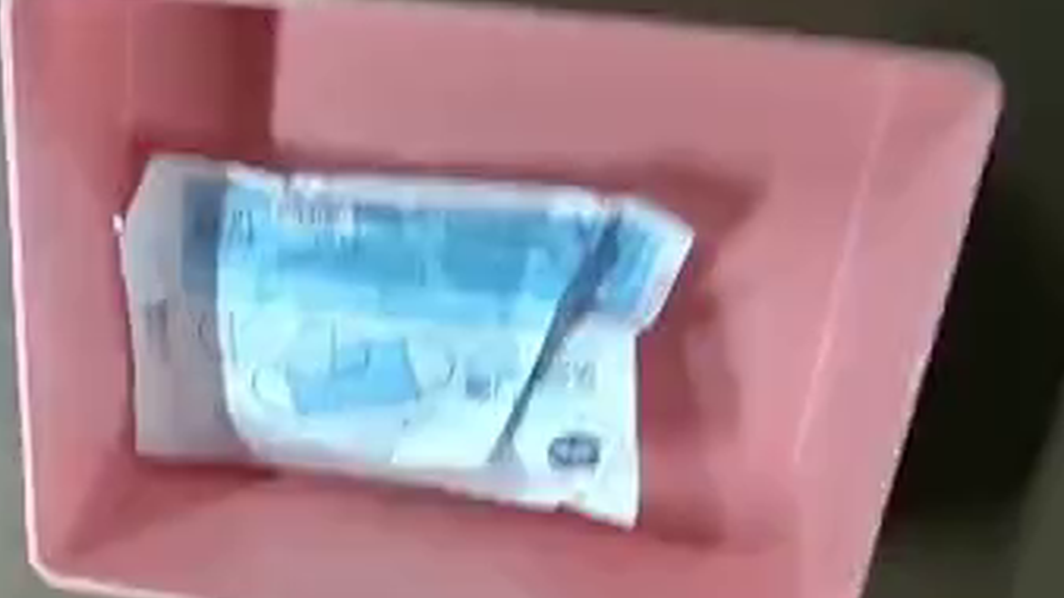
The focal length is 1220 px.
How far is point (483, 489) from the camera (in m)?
0.544
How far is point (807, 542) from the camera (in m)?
0.509
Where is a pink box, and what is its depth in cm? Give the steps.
Pixel: (823, 162)
Edges: (16, 272), (918, 385)
Size in pixels = sqrt((918 - 16)^2 + (385 - 272)^2) = 909 px
Physical size ≈ 32.1 cm
Depth = focal length * physical size / size in pixels = 1220 * 32.1 / 909 = 43.1 cm
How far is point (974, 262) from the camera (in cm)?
48.4
